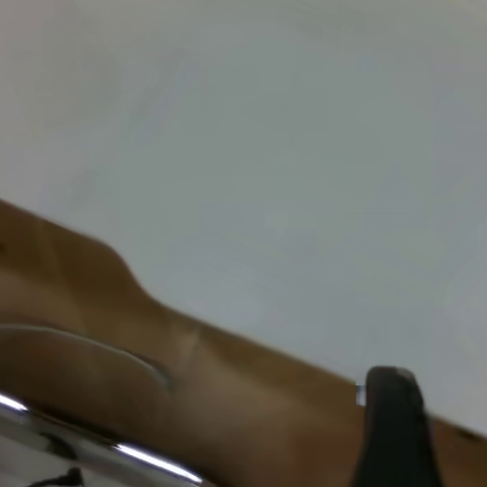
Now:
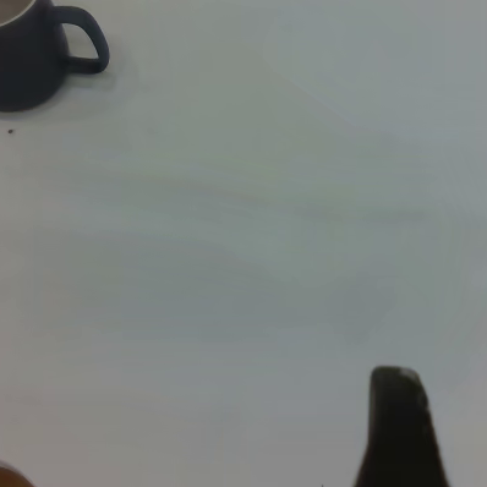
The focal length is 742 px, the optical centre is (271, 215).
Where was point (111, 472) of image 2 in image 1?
[189, 281]
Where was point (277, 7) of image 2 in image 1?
out of view
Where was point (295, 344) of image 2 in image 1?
[378, 209]
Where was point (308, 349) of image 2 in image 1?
[389, 217]
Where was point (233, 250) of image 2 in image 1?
[342, 99]
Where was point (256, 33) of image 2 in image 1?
out of view
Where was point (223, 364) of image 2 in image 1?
[306, 210]
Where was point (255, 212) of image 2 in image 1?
[373, 63]
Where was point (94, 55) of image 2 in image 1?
out of view
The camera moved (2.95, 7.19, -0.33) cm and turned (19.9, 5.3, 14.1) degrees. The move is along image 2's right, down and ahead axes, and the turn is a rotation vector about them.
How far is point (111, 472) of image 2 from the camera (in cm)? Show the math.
Match in image 1: (189, 281)
Lens distortion: small
With the camera's turn undone = (189, 281) rotated by (-19.9, -5.3, -14.1) degrees = (162, 592)
Disparity in y = 592 - 472 = 120 px
Pixels from centre = 592 - 215 = 377 px
Depth = (focal length × move down - pixels from centre × move ahead) / disparity = (742 × 7.19 - 377 × (-0.33)) / 120 = (5334.98 - (-124.41)) / 120 = 5459.39 / 120 = 45.5 cm
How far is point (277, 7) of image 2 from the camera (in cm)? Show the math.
Match in image 1: out of view, so can't triangulate
Estimated depth ≈ 65.1 cm
